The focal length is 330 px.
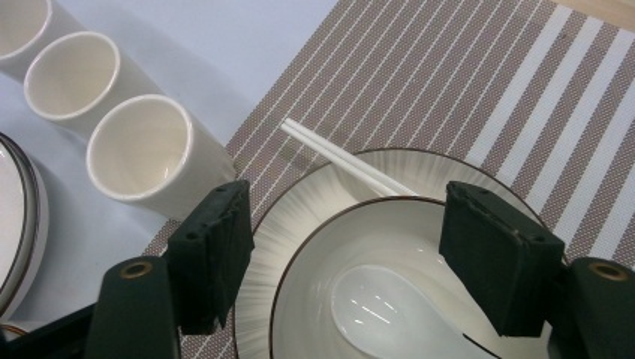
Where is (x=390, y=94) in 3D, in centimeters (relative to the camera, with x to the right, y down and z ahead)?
(5.5, -6.3, 24.4)

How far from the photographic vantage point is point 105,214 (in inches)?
9.54

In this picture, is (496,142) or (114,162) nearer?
(114,162)

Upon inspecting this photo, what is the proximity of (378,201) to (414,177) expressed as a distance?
0.229 ft

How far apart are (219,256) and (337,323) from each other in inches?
4.83

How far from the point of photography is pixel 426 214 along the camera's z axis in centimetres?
15.2

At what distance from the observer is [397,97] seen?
0.795 feet

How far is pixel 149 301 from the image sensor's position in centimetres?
5.6

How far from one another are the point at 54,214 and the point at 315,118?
0.21 m

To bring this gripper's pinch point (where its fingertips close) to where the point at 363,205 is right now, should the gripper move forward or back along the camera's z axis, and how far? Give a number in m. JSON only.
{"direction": "forward", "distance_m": 0.034}

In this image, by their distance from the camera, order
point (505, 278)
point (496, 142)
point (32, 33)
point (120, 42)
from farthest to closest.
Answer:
point (120, 42), point (32, 33), point (496, 142), point (505, 278)

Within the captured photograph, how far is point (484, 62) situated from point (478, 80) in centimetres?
1.6

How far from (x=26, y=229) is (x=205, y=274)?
210 mm

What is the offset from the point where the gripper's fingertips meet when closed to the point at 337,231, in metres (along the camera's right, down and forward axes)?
(0.001, 0.018, 0.041)

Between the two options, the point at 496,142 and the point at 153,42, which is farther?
the point at 153,42

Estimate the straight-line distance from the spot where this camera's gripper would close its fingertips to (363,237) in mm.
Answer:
61

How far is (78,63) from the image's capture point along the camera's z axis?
219 millimetres

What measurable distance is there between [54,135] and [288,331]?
10.28 inches

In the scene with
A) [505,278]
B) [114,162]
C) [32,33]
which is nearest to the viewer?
[505,278]

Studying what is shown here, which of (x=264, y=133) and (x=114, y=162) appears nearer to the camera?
(x=114, y=162)

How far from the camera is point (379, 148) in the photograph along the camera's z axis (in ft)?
0.65

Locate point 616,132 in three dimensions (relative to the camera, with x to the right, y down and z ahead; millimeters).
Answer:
(200, -32, 217)

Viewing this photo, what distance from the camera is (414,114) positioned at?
0.778 feet

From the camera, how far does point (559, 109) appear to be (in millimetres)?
225

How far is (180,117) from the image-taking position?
18.9 centimetres

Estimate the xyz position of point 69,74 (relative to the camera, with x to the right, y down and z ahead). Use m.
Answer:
(-0.168, -0.072, 0.219)

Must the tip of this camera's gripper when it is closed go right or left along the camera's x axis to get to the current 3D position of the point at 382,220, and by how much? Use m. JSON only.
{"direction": "right", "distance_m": 0.023}
